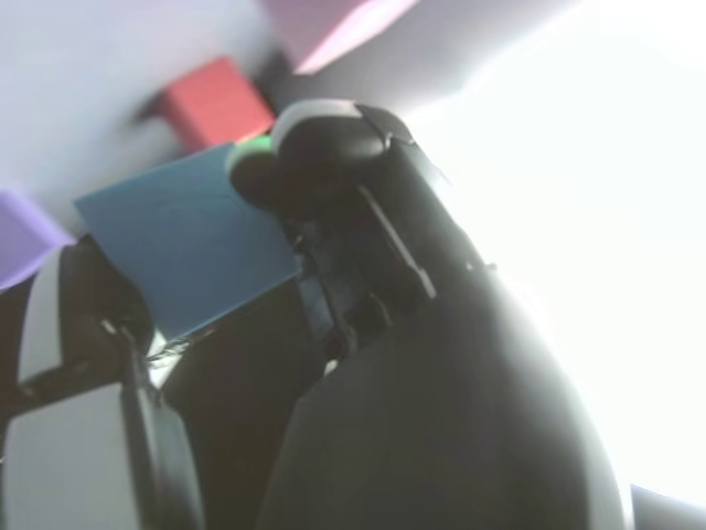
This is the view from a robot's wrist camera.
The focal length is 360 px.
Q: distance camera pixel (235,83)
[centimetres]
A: About 31.6 centimetres.
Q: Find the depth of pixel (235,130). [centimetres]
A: 31.2 centimetres, roughly.
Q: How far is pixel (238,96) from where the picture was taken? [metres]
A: Maybe 0.317 metres.
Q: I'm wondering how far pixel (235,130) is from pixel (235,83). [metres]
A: Approximately 0.044 metres.
